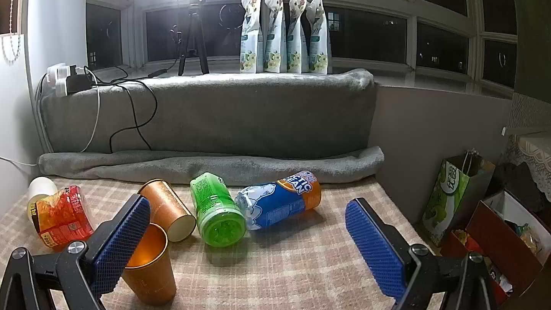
gripper aperture needed for the green bottle at (218, 211) (millimetres)?

~56mm

